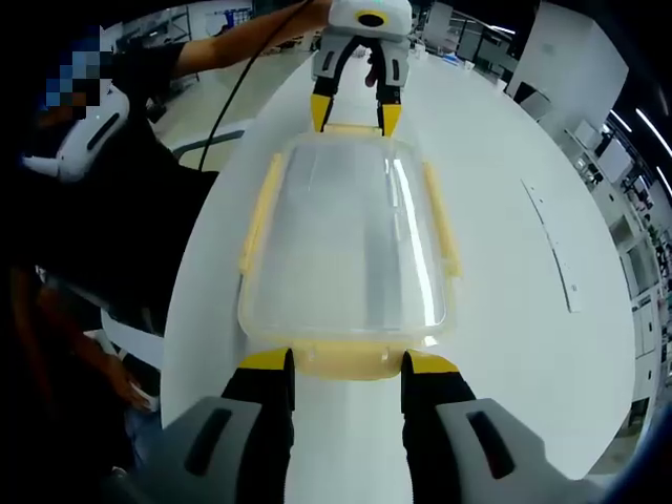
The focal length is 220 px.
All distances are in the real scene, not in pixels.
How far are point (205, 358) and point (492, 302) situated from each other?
0.327 m

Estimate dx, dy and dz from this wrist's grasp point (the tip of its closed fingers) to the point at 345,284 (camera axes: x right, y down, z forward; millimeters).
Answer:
(-13, -29, 82)

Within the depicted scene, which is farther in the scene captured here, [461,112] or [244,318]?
[461,112]

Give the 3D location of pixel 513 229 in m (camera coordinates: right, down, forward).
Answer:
(0.268, -0.043, 0.284)

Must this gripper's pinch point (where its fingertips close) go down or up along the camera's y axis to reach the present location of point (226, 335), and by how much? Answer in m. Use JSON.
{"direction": "down", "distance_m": 0.023}

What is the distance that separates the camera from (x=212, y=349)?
0.176 metres

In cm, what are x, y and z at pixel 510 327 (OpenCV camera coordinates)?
(20.1, 8.8, 21.0)

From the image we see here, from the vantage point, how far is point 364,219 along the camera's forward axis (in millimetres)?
245

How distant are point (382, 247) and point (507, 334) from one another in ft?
0.626

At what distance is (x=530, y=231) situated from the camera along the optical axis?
0.947ft

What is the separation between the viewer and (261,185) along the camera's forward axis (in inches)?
10.87

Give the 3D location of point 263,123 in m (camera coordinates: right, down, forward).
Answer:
(-0.168, -0.262, 0.357)

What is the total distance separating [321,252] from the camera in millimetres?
223

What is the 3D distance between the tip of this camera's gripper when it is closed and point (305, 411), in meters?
0.103

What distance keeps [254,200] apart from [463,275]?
276 mm

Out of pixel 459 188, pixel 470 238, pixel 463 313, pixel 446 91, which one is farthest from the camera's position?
pixel 446 91

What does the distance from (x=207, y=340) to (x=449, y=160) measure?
1.470 ft

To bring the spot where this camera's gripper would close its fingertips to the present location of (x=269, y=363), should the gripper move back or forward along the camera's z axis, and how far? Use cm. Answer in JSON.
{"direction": "back", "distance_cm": 4.0}

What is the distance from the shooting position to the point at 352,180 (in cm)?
26.3

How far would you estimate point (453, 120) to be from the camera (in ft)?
1.447

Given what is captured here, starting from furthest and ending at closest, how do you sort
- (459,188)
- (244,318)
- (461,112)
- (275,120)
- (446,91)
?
(446,91) > (461,112) > (275,120) > (459,188) > (244,318)

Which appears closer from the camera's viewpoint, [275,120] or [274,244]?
[274,244]

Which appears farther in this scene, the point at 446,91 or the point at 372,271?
the point at 446,91

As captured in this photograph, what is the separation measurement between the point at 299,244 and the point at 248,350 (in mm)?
119

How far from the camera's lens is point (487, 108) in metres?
0.574

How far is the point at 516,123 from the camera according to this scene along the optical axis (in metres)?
0.577

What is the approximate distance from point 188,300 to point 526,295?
1.398 feet
